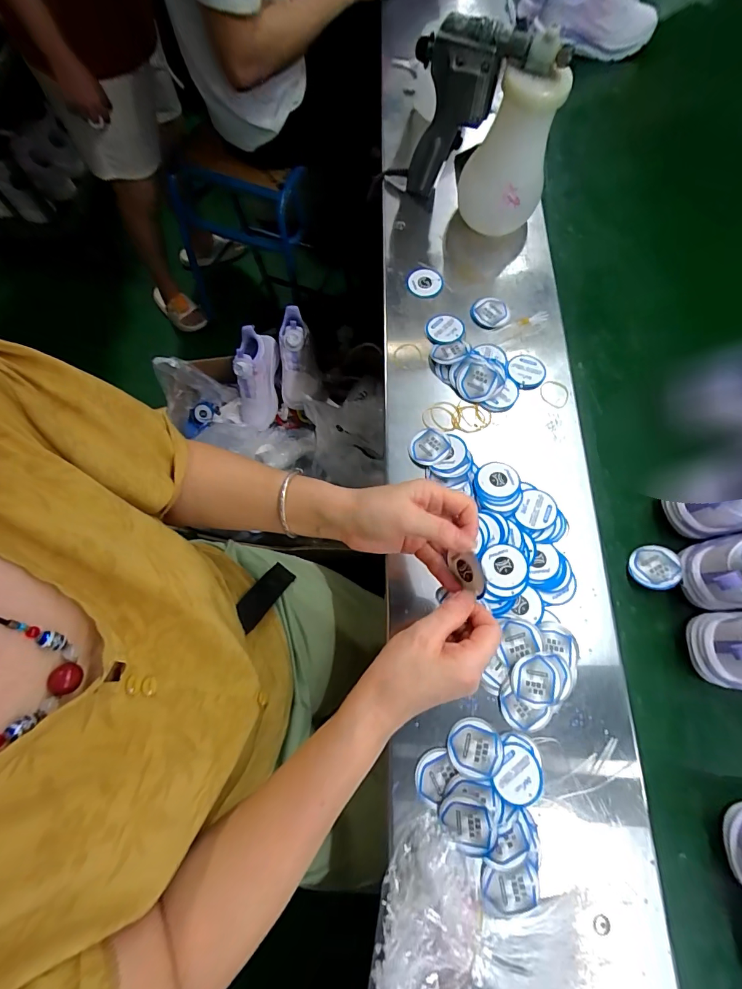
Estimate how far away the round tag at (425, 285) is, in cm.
56.5
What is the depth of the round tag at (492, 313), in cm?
54.9
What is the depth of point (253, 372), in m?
0.90
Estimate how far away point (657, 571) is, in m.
0.46
